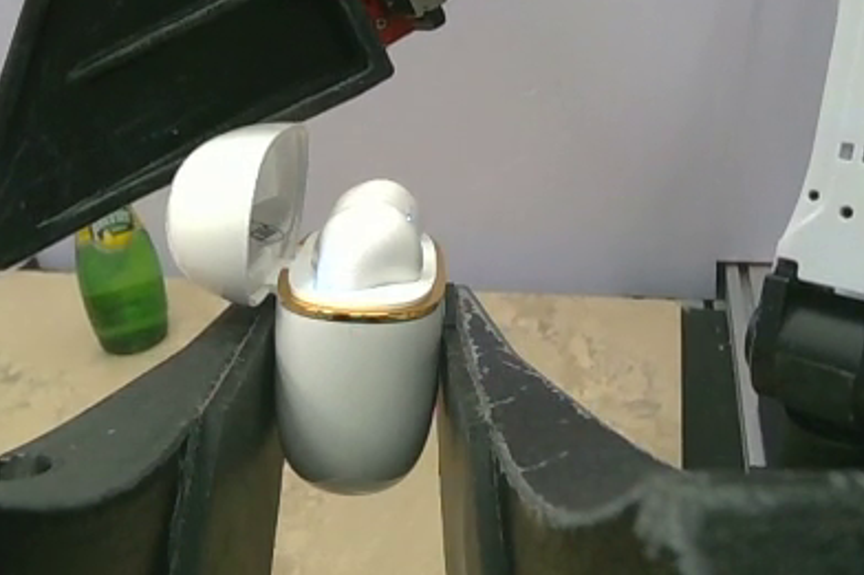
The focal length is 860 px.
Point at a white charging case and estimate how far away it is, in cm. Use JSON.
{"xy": [360, 316], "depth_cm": 10.9}
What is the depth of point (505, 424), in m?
0.087
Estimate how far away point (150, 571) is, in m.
0.062
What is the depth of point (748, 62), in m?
0.684
